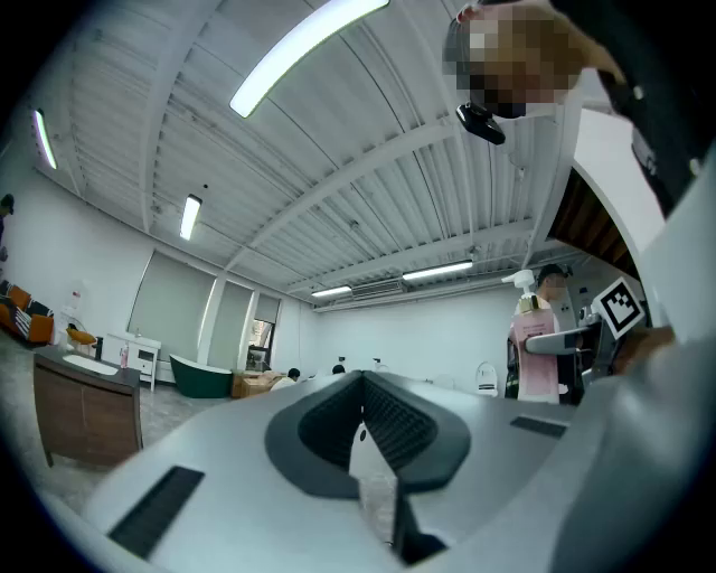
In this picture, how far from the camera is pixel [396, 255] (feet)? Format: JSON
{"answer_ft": 9}
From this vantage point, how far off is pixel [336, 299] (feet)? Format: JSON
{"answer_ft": 17}
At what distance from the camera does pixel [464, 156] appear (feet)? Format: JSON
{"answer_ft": 4}
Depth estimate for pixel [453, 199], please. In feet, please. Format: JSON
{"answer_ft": 6}
